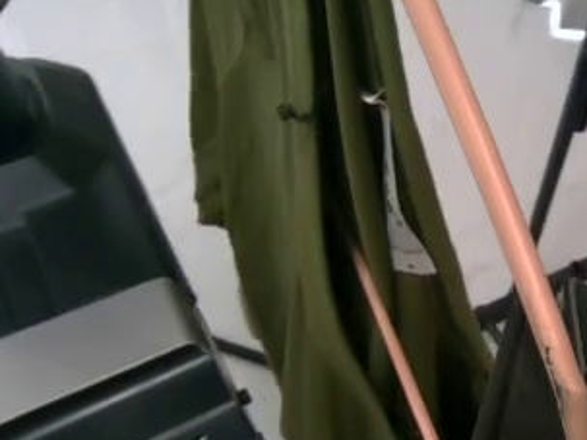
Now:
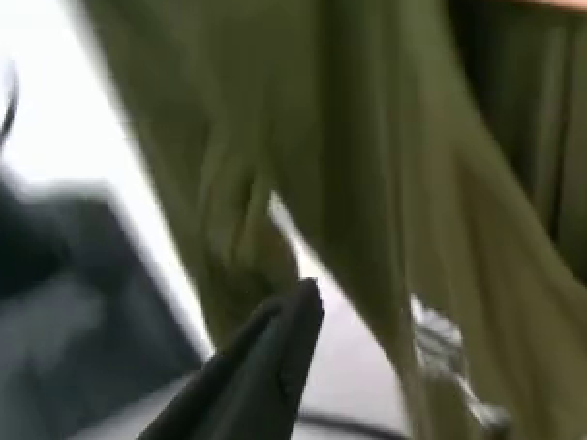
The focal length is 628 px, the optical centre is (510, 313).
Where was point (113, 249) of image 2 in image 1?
[91, 127]
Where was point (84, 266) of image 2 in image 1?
[58, 138]
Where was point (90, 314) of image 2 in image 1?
[59, 189]
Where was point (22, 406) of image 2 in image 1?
out of view
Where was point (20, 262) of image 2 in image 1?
out of view
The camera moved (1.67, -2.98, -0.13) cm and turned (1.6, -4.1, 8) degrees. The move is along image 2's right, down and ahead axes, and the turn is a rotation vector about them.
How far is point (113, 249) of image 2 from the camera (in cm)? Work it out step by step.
Match in image 1: (91, 127)
Lens distortion: too large to triangulate
Depth by eye ≈ 43.8 cm
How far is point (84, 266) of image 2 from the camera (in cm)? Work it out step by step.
Match in image 1: (58, 138)
Lens distortion: too large to triangulate
Depth by eye ≈ 42.1 cm
